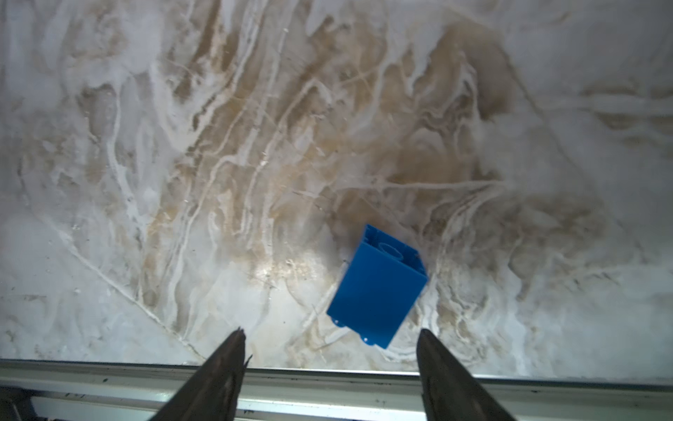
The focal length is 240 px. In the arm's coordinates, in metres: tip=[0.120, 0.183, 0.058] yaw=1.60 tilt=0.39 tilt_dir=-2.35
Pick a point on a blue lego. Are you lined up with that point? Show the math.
Blue lego: pixel (384, 281)
Where the gripper would land: (338, 318)
Gap right in the image: about 0.020 m
Gap up in the image: about 0.019 m
Image right, in the arm's axes = (cos(yaw), sin(yaw)) = (cos(1.60), sin(1.60)) = (-0.029, 1.000)
Image up, in the arm's axes = (-sin(yaw), cos(yaw)) = (-1.000, -0.029)
Move = gap right * image right + gap up * image up = 0.020 * (-0.029, 1.000) + 0.019 * (-1.000, -0.029) = (-0.020, 0.019) m
Target = tip + move = (0.120, 0.183) + (-0.020, 0.019) = (0.100, 0.202) m
Length of the move = sqrt((-0.020)^2 + 0.019^2) = 0.028 m
Lined up (within 0.02 m)? 0.028 >= 0.02, so no
